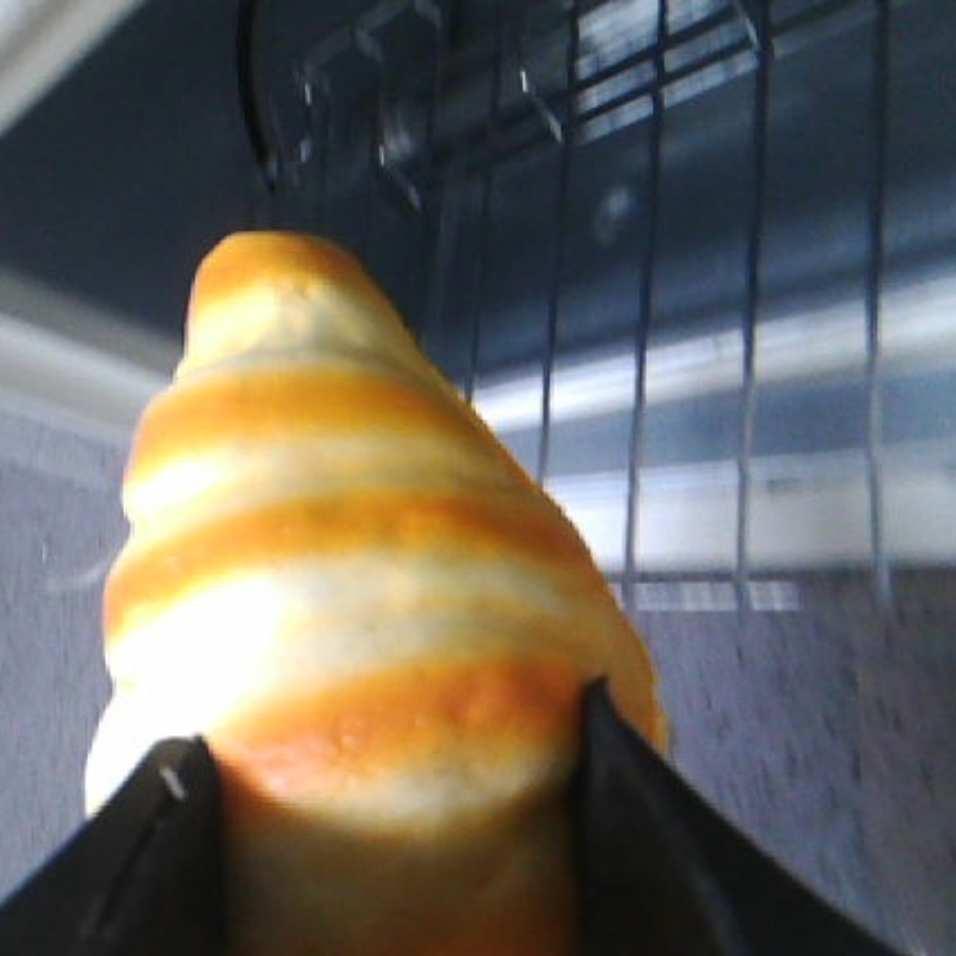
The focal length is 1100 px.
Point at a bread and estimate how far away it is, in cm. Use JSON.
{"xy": [351, 595], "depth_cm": 9.9}
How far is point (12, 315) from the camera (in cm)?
26.9
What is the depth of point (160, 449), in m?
0.115
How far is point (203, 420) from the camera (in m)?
0.113
